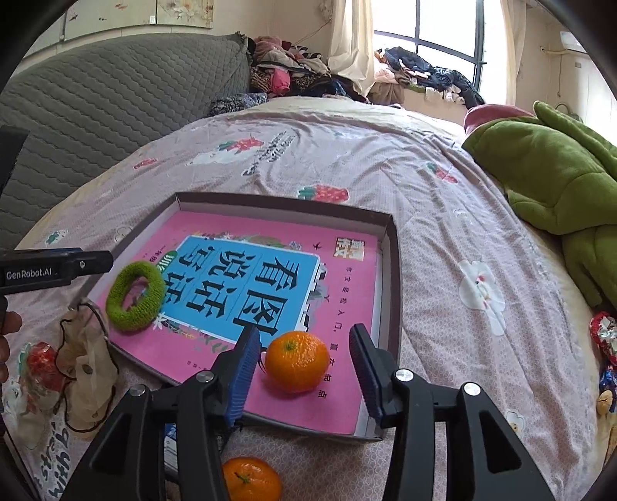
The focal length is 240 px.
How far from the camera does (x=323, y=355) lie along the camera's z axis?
136mm

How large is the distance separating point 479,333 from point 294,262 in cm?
19.2

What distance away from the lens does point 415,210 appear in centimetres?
30.7

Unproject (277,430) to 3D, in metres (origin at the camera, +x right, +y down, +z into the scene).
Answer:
(-0.019, 0.105, 0.128)

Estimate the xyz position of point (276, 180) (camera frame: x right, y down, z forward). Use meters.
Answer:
(-0.048, -0.143, 0.361)

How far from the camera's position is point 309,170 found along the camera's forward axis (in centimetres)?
38.6

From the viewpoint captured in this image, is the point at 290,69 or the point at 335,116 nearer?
the point at 335,116

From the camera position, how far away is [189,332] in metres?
0.175

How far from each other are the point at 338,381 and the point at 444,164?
1.690ft

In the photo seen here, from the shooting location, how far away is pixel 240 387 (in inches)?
3.11

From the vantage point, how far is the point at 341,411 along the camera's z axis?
0.134 m

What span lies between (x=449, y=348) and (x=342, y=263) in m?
0.129

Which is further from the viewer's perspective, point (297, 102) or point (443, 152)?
point (297, 102)

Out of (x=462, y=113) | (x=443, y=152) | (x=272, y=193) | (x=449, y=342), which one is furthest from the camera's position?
(x=462, y=113)

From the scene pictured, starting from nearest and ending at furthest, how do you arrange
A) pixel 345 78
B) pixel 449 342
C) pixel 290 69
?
pixel 449 342 → pixel 290 69 → pixel 345 78

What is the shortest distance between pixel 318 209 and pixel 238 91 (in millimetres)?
1480

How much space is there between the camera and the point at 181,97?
774 millimetres

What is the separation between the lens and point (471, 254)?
242 millimetres

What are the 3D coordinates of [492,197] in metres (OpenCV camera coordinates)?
(0.344, -0.134, 0.324)

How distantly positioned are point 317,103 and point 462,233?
1152 millimetres

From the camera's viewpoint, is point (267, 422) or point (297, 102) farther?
point (297, 102)

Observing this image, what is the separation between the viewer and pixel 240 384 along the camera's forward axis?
81 millimetres

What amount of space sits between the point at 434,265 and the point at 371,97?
7.841 ft
